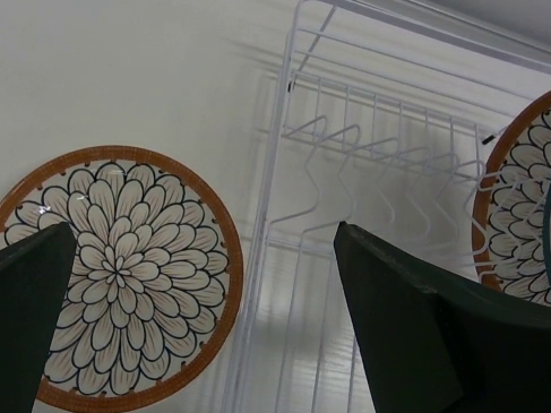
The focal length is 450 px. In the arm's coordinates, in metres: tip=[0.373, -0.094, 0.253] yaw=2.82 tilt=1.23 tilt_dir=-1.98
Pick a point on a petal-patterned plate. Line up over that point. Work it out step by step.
Petal-patterned plate: at (151, 308)
Spot straight below the gripper: (146, 298)
Error right in the picture ≈ 0.004 m
Error up in the picture ≈ -0.007 m
Picture right, in the arm's axes = (cos(yaw), sin(yaw)) = (cos(2.82), sin(2.82)) = (-0.949, 0.316)
Picture up, in the arm's axes = (-sin(yaw), cos(yaw)) = (-0.316, -0.949)
Move = error right * picture right + error up * picture up = 0.004 * (-0.949, 0.316) + (-0.007) * (-0.316, -0.949) = (-0.002, 0.008) m
Goal = tip + move = (0.373, -0.094) + (-0.002, 0.008) = (0.371, -0.086) m
Distance to move = sqrt((-0.002)^2 + 0.008^2) = 0.008 m
Lined up already (within 0.02 m)? 0.008 < 0.02, so yes
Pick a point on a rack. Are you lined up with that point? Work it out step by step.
Rack: at (384, 128)
Spot straight below the gripper: (146, 298)
Error right in the picture ≈ 0.244 m
Error up in the picture ≈ 0.179 m
Picture right, in the arm's axes = (cos(yaw), sin(yaw)) = (cos(2.82), sin(2.82)) = (-0.949, 0.316)
Picture up, in the arm's axes = (-sin(yaw), cos(yaw)) = (-0.316, -0.949)
Move = error right * picture right + error up * picture up = 0.244 * (-0.949, 0.316) + 0.179 * (-0.316, -0.949) = (-0.288, -0.093) m
Goal = tip + move = (0.373, -0.094) + (-0.288, -0.093) = (0.085, -0.187) m
Distance to move = sqrt((-0.288)^2 + (-0.093)^2) = 0.303 m
Lined up (within 0.02 m)? 0.303 >= 0.02, so no
